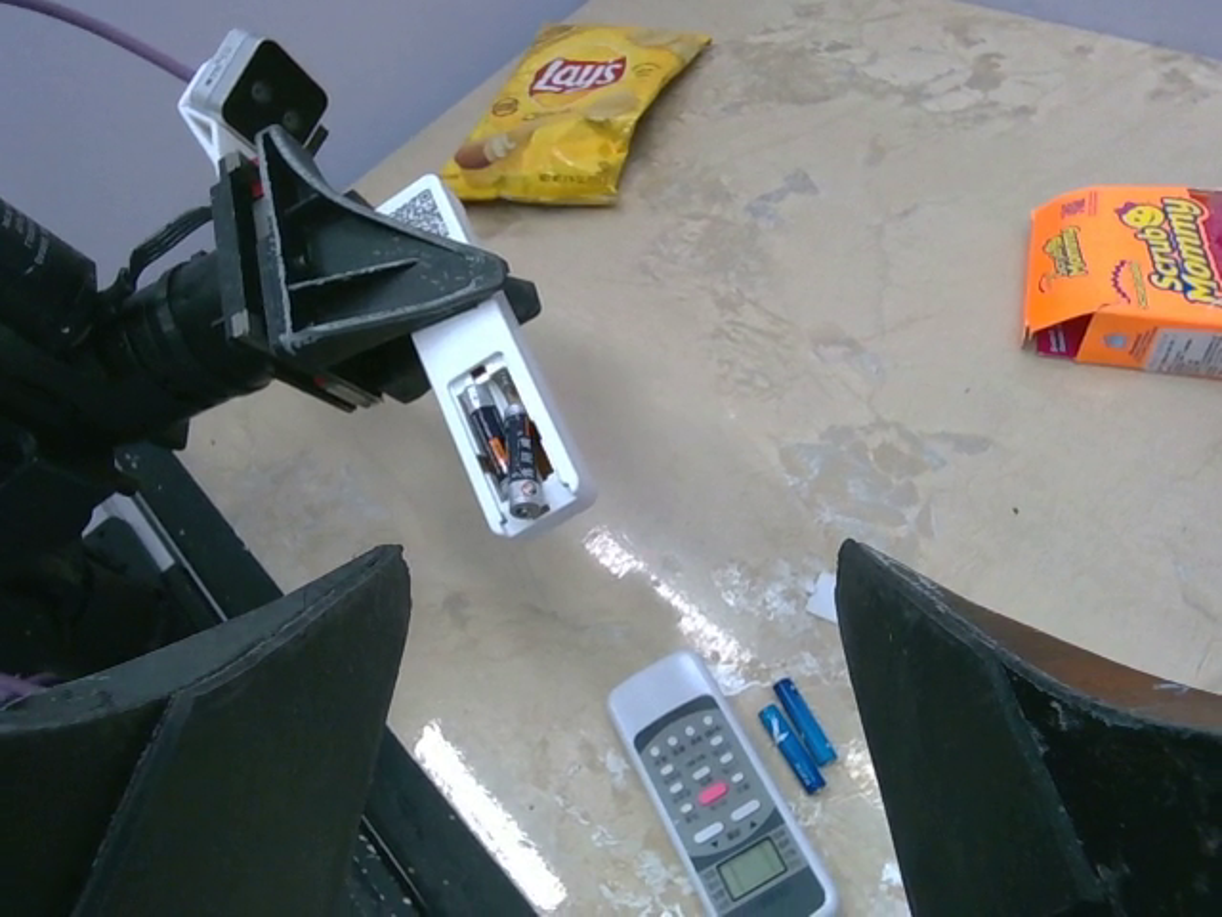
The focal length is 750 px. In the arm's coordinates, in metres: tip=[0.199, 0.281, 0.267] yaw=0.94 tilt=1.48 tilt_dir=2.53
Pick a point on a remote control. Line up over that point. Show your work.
Remote control: pixel (753, 864)
Going straight down, the gripper lands at: (743, 794)
Error right in the picture: about 0.002 m
Error up in the picture: about -0.028 m
Picture right, in the arm's axes = (cos(yaw), sin(yaw)) = (cos(0.94), sin(0.94)) = (0.590, 0.808)
Picture up, in the arm's axes = (-sin(yaw), cos(yaw)) = (-0.808, 0.590)
Move = error right * picture right + error up * picture up = 0.002 * (0.590, 0.808) + (-0.028) * (-0.808, 0.590) = (0.024, -0.015) m
Target = tip + move = (0.199, 0.281) + (0.024, -0.015) = (0.223, 0.266) m
Length of the move = sqrt(0.024^2 + (-0.015)^2) = 0.028 m
Lined up before the move (within 0.02 m)? 0.028 >= 0.02, so no
